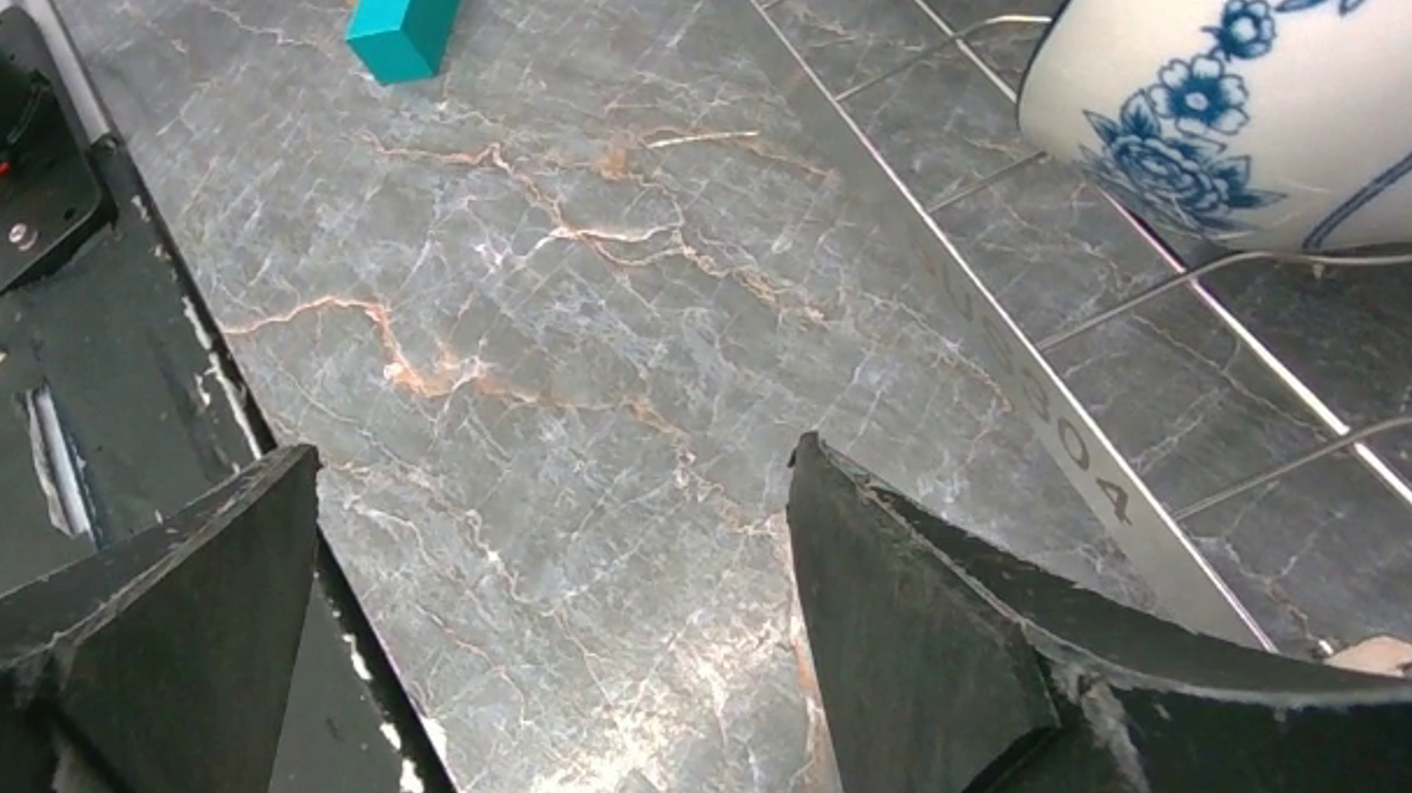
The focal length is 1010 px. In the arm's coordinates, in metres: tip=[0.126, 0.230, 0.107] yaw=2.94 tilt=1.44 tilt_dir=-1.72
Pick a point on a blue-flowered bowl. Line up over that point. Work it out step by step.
Blue-flowered bowl: pixel (1289, 75)
Spot straight below the gripper: (725, 635)
Error right in the picture ≈ 0.104 m
Error up in the picture ≈ 0.030 m
Picture right, in the arm's axes = (cos(yaw), sin(yaw)) = (cos(2.94), sin(2.94)) = (-0.980, 0.200)
Picture up, in the arm's axes = (-sin(yaw), cos(yaw)) = (-0.200, -0.980)
Move = error right × picture right + error up × picture up = 0.104 × (-0.980, 0.200) + 0.030 × (-0.200, -0.980) = (-0.108, -0.009) m
New position = tip + move = (0.126, 0.230) + (-0.108, -0.009) = (0.018, 0.221) m
Length of the move = √((-0.108)² + (-0.009)²) = 0.108 m
Lined up before moving (within 0.02 m)? 0.108 ≥ 0.02, so no
